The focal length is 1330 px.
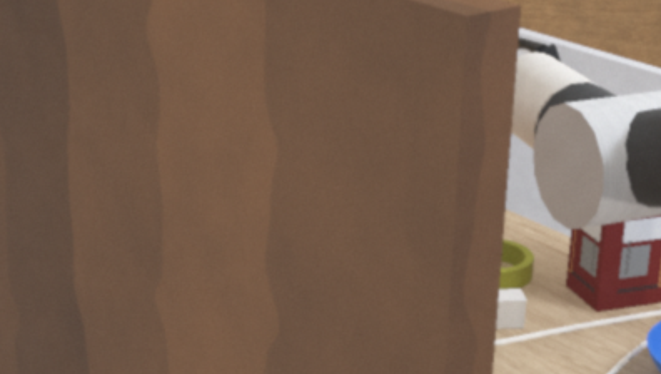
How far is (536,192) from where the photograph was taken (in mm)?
2018

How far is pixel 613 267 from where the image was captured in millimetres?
1394

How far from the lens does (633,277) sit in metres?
1.41

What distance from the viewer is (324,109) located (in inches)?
16.15

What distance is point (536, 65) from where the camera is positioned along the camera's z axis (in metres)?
1.01

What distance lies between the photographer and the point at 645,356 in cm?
131.9

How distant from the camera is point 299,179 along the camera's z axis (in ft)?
1.41

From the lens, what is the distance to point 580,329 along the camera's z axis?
4.488ft
